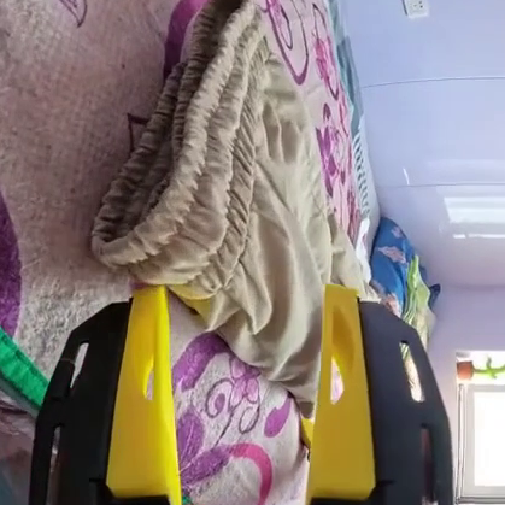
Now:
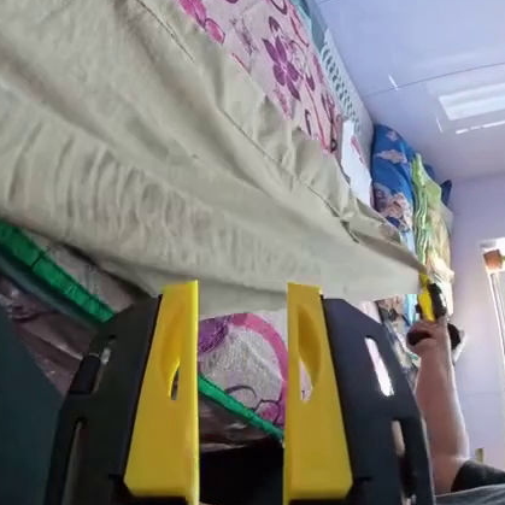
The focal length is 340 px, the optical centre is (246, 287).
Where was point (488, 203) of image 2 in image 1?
[471, 314]
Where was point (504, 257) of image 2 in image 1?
[475, 369]
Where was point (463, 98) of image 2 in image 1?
[468, 203]
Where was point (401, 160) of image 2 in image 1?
[400, 259]
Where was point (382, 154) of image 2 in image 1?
[383, 250]
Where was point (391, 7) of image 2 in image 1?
[427, 109]
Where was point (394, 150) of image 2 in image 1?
[396, 247]
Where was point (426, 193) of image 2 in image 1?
[416, 296]
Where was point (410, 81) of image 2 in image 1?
[426, 183]
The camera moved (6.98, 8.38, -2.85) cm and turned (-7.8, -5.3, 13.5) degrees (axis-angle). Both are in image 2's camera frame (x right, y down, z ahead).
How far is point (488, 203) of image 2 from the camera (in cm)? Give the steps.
In image 1: (471, 314)
Lens distortion: too large to triangulate
Depth by eye ~ 176.7 cm
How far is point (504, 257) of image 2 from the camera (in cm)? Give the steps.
In image 1: (475, 369)
Lens distortion: too large to triangulate
Depth by eye ~ 166.1 cm
